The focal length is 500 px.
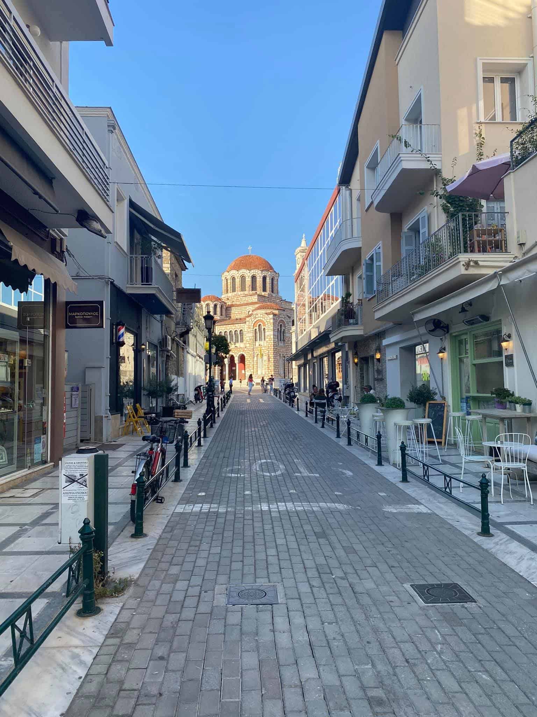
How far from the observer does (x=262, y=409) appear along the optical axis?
28406mm

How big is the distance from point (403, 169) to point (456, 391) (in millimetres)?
5641

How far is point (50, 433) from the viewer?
10117 mm

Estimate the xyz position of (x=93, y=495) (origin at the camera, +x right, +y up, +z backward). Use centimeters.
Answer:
(-156, -122, -450)

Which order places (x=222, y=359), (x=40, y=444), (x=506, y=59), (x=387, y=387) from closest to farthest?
(x=40, y=444), (x=506, y=59), (x=387, y=387), (x=222, y=359)

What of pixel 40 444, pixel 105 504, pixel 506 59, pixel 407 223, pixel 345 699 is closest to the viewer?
pixel 345 699

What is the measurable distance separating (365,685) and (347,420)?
34.3 ft

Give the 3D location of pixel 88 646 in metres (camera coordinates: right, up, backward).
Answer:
(-1.26, -2.02, -3.53)

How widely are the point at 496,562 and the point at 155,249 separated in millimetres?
16894

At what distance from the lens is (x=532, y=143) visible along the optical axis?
887 centimetres

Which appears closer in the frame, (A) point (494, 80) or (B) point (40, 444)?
(B) point (40, 444)

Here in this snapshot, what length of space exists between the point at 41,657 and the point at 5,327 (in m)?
6.46

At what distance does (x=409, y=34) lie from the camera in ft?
48.2

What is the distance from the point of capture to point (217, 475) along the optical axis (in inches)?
378

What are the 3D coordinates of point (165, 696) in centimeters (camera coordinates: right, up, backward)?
(-61, -202, -301)

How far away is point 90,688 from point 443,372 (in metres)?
11.6

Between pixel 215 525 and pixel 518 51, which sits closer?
pixel 215 525

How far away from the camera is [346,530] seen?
20.4 ft

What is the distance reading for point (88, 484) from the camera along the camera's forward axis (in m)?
4.47

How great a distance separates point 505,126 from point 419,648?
1266 centimetres

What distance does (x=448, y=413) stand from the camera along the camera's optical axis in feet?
41.1

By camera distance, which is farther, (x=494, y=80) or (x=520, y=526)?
(x=494, y=80)

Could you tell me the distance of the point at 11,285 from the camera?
8.52 meters
